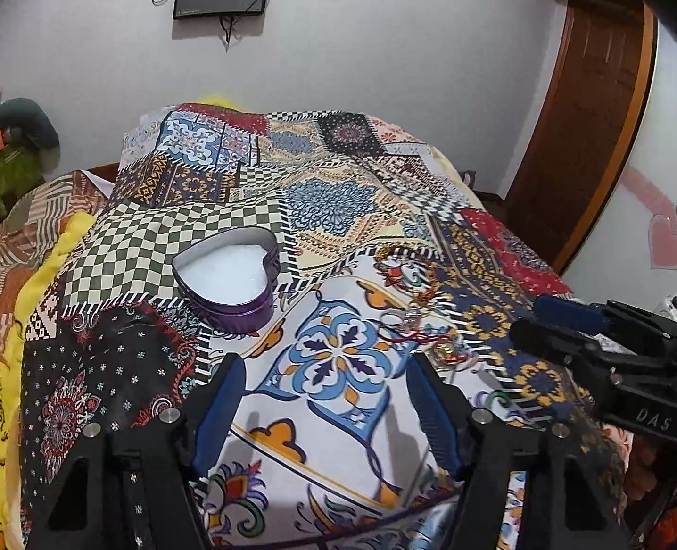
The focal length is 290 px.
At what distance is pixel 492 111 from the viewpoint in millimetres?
1481

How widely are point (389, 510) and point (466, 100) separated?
190.8cm

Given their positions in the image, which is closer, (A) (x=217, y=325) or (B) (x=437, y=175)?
(A) (x=217, y=325)

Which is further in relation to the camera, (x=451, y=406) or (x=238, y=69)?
(x=238, y=69)

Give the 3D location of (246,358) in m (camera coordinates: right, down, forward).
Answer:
(-0.067, 0.061, 0.198)

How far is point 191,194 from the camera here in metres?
0.397

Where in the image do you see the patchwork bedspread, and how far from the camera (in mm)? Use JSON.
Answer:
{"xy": [326, 207], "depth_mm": 346}

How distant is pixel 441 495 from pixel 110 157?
1.679 meters

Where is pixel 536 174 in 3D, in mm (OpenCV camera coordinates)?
(1382, -703, 1584)

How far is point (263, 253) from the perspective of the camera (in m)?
0.260

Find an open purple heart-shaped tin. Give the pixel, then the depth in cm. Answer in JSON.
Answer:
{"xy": [227, 282], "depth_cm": 23.1}

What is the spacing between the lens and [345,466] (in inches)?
4.57

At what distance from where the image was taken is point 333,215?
337 mm

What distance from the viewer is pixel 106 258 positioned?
23.2 cm

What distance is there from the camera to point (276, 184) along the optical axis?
1.369 ft

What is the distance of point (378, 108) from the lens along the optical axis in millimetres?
1358

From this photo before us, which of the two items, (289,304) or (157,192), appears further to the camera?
(157,192)

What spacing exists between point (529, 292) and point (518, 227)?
1.915 meters

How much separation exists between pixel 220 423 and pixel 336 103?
151.4 cm
